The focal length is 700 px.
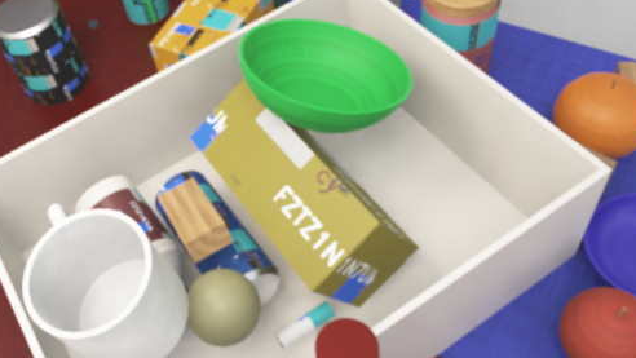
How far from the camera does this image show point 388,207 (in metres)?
0.647

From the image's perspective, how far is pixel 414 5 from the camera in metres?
0.806

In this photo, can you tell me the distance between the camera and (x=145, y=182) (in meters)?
0.679

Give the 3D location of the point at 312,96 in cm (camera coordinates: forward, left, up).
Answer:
(60.7, 0.5, 7.2)

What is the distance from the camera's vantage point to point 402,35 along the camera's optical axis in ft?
2.092

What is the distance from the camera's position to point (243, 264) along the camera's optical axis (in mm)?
555

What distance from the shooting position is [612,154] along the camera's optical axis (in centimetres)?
63.1

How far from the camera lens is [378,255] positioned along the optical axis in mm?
542

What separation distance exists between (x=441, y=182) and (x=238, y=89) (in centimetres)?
20.7

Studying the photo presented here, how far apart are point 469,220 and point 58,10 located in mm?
455

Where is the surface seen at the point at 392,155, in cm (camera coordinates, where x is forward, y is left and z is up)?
(68.0, -7.0, 2.3)

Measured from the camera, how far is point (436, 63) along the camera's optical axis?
61.7cm
